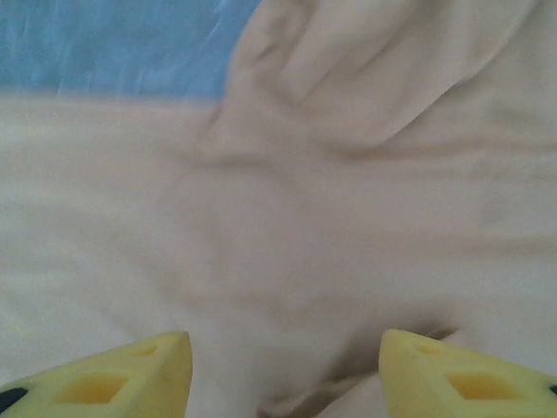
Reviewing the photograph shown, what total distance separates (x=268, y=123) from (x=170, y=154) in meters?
0.043

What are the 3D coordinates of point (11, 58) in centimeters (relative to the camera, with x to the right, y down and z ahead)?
(-11.4, -6.4, 15.9)

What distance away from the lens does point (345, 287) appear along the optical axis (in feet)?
0.507

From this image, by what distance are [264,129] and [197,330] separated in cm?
9.1

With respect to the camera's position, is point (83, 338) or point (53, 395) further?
point (83, 338)

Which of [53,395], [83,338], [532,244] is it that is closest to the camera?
[53,395]

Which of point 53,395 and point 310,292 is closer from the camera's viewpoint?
point 53,395

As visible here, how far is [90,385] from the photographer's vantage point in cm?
7.2

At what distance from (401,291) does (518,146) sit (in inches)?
2.90

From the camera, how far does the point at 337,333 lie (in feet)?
0.514

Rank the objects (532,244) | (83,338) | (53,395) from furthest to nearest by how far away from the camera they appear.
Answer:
(83,338) > (532,244) > (53,395)

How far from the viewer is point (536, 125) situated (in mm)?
142

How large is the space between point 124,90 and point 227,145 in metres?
0.049

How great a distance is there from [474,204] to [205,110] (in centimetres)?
11.6

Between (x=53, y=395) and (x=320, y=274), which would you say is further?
(x=320, y=274)

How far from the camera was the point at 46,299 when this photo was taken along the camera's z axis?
0.167 metres

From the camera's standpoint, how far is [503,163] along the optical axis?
0.145 metres

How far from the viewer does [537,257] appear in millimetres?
147

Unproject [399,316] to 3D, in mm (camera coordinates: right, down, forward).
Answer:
(51, 45, 154)

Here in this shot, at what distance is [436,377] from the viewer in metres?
0.066

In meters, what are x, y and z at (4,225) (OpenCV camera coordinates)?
(-0.122, 0.007, 0.166)

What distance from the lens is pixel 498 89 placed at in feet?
0.467
